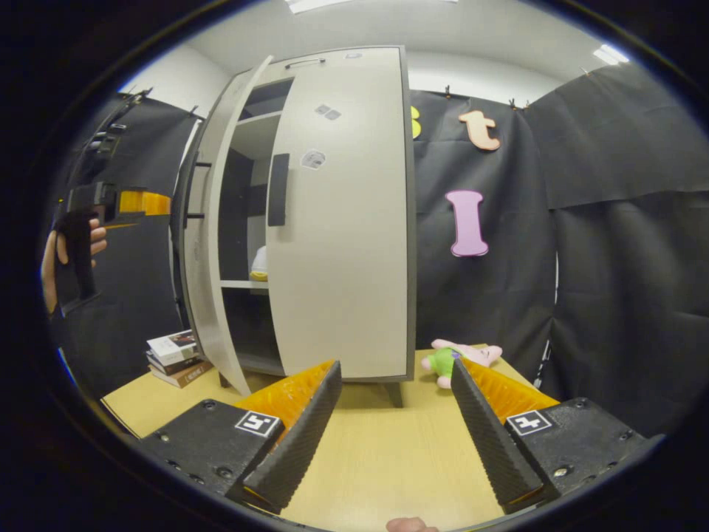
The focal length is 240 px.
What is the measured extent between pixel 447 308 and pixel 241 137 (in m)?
1.03

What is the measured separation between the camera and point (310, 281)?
42.0cm

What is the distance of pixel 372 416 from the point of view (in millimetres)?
423

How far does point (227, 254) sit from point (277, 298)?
1.124ft

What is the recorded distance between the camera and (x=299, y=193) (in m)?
0.40

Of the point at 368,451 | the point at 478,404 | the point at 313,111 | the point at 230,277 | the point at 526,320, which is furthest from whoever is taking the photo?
the point at 526,320

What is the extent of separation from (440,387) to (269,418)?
578 mm

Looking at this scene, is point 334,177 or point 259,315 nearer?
point 334,177

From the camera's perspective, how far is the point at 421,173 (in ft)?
3.06

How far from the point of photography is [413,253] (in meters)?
0.42

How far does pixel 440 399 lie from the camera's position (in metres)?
0.45

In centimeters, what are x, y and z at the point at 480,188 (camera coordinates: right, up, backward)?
(53.8, 39.8, -88.2)

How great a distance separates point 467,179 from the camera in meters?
0.90

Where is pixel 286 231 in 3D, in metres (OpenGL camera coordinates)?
(-0.123, 0.069, -0.411)

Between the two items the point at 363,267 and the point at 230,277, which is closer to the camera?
the point at 363,267

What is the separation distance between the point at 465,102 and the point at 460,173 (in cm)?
59.8

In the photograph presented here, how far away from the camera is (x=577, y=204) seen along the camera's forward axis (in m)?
0.61

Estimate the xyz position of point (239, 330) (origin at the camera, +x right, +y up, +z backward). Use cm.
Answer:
(-36.6, -22.1, -65.4)

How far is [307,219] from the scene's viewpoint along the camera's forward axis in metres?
0.41

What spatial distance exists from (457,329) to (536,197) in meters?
0.79

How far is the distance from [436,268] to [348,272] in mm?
606

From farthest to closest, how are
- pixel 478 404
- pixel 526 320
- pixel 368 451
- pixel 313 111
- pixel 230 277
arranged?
pixel 526 320
pixel 230 277
pixel 313 111
pixel 368 451
pixel 478 404

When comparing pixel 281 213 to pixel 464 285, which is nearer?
pixel 281 213
